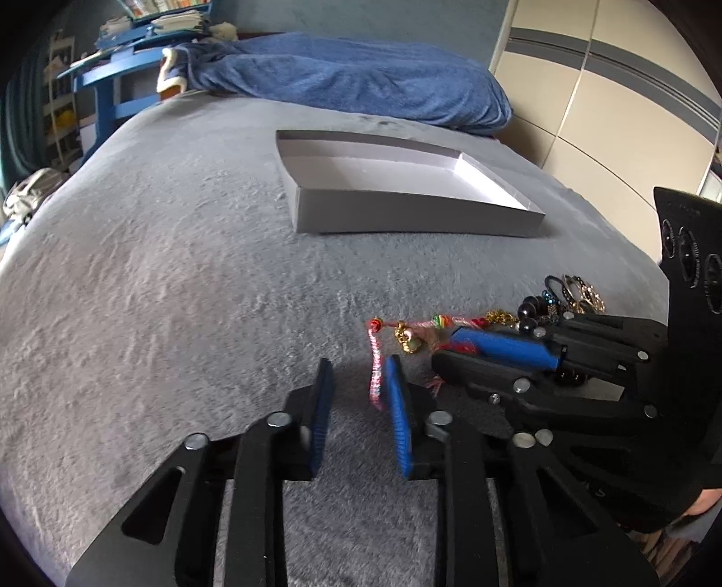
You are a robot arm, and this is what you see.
Question: please estimate depth for the surface at x=193, y=392
Roughly is fine. Write numbers in words.
Answer: One hundred four millimetres.

Question: Which of the two, the surface at x=275, y=307 or the surface at x=490, y=104, is further from the camera?
Answer: The surface at x=490, y=104.

Question: Work out how far the surface at x=267, y=123 is from the camera's viewpoint. Roughly is fine. Write numbers in words.
Answer: Four hundred fifty-four millimetres.

